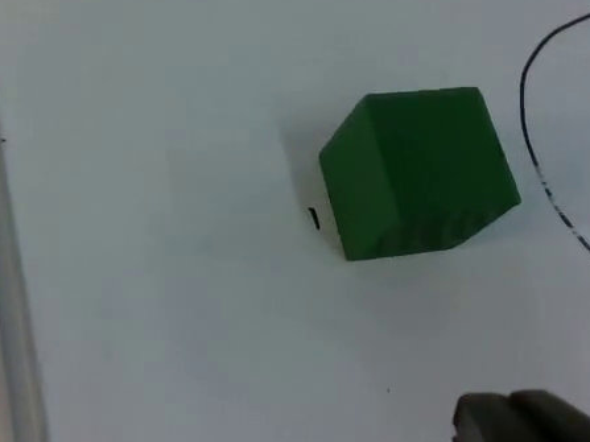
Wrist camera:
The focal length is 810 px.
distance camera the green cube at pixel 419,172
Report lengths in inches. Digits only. 11.5
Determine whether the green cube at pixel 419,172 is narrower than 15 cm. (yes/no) Yes.
